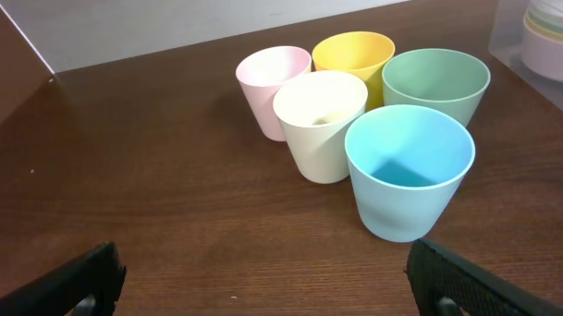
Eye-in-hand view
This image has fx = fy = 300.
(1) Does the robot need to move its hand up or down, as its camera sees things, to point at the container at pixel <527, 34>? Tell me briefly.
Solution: I'd say up.
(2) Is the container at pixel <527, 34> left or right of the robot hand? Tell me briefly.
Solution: Right, I think.
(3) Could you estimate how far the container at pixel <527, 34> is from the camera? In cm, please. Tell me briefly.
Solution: Maybe 29.9cm.
